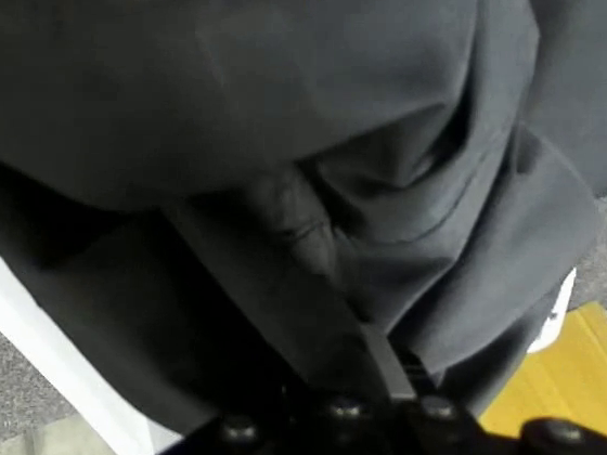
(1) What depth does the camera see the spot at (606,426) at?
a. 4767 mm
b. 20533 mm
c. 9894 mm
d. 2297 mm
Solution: d. 2297 mm
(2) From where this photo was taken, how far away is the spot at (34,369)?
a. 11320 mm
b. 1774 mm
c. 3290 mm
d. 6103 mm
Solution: b. 1774 mm
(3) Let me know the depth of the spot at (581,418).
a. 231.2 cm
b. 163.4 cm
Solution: a. 231.2 cm
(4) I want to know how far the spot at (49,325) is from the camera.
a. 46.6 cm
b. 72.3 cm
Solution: a. 46.6 cm
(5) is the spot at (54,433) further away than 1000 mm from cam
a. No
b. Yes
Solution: b. Yes
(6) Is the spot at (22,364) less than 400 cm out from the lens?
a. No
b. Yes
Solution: b. Yes
